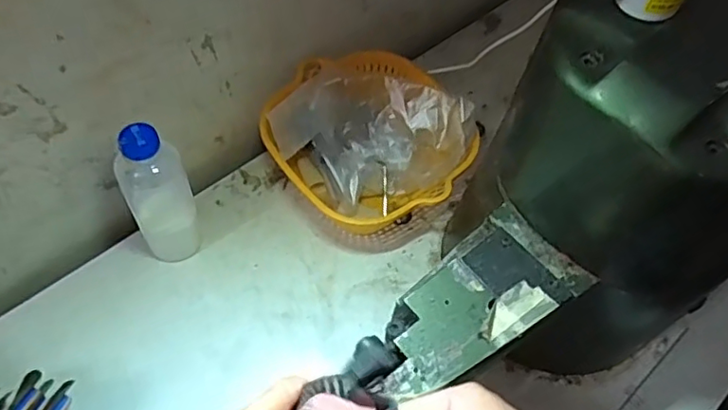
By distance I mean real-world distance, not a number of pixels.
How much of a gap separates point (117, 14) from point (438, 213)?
37.3 cm

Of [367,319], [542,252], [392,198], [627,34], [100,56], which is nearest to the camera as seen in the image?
[627,34]

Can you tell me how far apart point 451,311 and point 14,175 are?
382mm

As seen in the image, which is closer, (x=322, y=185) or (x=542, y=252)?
(x=542, y=252)

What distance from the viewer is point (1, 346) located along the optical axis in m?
0.536

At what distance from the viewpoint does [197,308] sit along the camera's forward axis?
0.582 m

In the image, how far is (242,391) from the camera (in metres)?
0.546

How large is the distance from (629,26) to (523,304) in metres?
0.191

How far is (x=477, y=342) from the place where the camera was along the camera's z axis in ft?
1.276

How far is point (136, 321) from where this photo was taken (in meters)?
0.570

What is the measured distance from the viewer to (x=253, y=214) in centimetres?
64.2

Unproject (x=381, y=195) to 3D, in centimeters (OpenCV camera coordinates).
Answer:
(1.9, -1.0, 64.4)

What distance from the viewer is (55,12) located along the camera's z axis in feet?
1.423

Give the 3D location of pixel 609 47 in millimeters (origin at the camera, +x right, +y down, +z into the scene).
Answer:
(149, -95, 353)

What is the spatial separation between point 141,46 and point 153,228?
0.564 feet

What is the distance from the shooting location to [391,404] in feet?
1.163

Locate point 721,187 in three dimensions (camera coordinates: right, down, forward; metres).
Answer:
(0.203, -0.010, 0.332)

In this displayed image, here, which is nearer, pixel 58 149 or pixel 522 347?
pixel 58 149

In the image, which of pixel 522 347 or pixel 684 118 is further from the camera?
pixel 522 347

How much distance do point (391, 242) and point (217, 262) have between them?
0.185 m

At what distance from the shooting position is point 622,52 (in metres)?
0.348

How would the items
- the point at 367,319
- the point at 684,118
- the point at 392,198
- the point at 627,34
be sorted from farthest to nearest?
the point at 392,198, the point at 367,319, the point at 627,34, the point at 684,118

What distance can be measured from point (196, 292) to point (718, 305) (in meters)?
0.534
